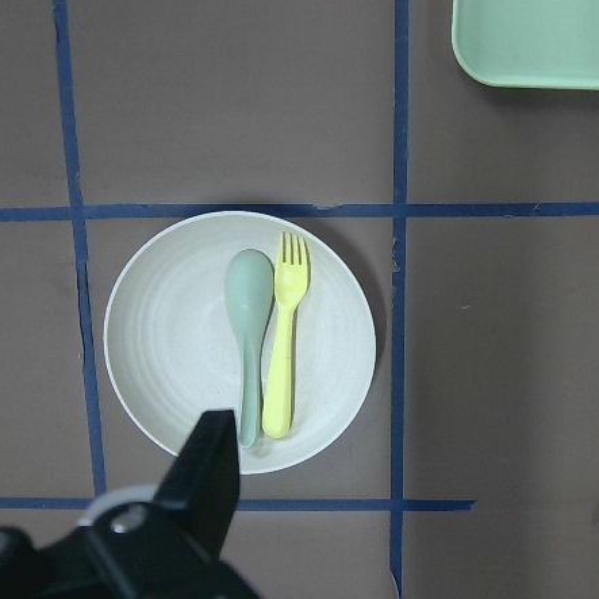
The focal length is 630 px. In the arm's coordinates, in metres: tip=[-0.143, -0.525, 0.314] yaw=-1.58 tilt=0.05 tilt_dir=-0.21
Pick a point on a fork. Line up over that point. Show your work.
Fork: pixel (292, 264)
Where the gripper would land: (401, 255)
Error right in the picture ≈ -0.081 m
Error up in the picture ≈ -0.004 m
Picture right, in the arm's axes = (cos(yaw), sin(yaw)) = (cos(-1.58), sin(-1.58)) = (-0.009, -1.000)
Picture up, in the arm's axes = (-sin(yaw), cos(yaw)) = (1.000, -0.009)
Move = error right × picture right + error up × picture up = -0.081 × (-0.009, -1.000) + (-0.004) × (1.000, -0.009) = (-0.003, 0.081) m
Target = tip + move = (-0.143, -0.525) + (-0.003, 0.081) = (-0.146, -0.444) m
Length of the move = √((-0.003)² + 0.081²) = 0.081 m
Lined up before the move (within 0.02 m)? 0.081 ≥ 0.02, so no
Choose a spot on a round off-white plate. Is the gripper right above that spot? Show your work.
Round off-white plate: pixel (172, 361)
Where the gripper would land: (401, 255)
Error right in the picture ≈ -0.178 m
Error up in the picture ≈ -0.080 m
Picture right, in the arm's axes = (cos(yaw), sin(yaw)) = (cos(-1.58), sin(-1.58)) = (-0.009, -1.000)
Picture up, in the arm's axes = (-sin(yaw), cos(yaw)) = (1.000, -0.009)
Move = error right × picture right + error up × picture up = -0.178 × (-0.009, -1.000) + (-0.080) × (1.000, -0.009) = (-0.078, 0.179) m
Target = tip + move = (-0.143, -0.525) + (-0.078, 0.179) = (-0.221, -0.346) m
Length of the move = √((-0.078)² + 0.179²) = 0.195 m
Lined up (within 0.02 m)? 0.195 ≥ 0.02, so no
